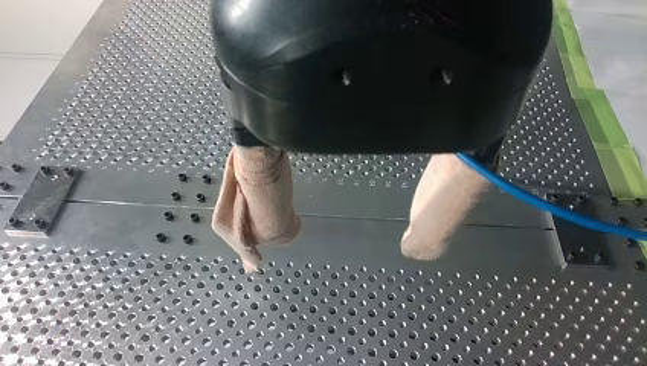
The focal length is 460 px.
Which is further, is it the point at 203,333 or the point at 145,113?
the point at 145,113

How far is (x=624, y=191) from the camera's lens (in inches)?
22.52

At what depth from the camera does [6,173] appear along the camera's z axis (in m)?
0.58

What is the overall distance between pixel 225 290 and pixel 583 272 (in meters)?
0.38

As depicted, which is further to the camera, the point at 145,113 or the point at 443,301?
the point at 145,113

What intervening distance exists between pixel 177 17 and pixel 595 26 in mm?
730

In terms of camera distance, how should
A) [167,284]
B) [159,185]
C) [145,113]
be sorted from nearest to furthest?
[167,284] → [159,185] → [145,113]

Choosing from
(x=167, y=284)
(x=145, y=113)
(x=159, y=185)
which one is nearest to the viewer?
(x=167, y=284)

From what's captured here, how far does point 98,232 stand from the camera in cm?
52.9

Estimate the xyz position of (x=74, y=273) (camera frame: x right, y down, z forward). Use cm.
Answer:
(-27.1, 8.1, 49.4)

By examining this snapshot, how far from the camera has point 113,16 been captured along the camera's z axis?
0.81m

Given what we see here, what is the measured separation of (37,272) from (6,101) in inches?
60.97

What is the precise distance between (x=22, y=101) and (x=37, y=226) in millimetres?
1469

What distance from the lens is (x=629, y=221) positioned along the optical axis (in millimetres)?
542

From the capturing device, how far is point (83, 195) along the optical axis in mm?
561

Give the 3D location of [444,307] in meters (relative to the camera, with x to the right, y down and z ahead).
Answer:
(0.118, 0.112, 0.474)

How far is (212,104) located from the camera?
0.67 m

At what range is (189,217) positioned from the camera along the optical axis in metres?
0.54

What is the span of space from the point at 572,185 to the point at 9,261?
0.66 meters

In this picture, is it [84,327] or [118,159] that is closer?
[84,327]

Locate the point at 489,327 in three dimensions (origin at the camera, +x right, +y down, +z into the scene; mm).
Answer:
(159, 129, 461)

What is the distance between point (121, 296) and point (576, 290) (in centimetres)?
47.2

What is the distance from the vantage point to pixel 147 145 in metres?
0.62
